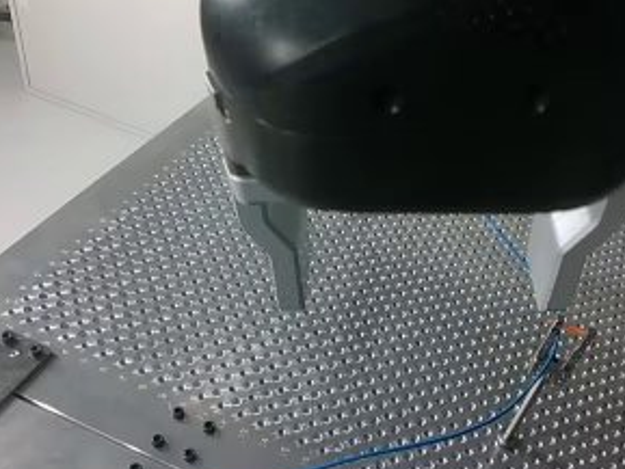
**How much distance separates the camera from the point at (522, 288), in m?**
~0.759 meters

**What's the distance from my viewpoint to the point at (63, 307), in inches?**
~25.9 inches

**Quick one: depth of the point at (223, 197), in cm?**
~81.4 centimeters

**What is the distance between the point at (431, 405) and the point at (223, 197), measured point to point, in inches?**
~14.2 inches

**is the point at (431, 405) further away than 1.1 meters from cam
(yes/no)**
no

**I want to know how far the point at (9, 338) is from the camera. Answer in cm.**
~61.6 centimeters

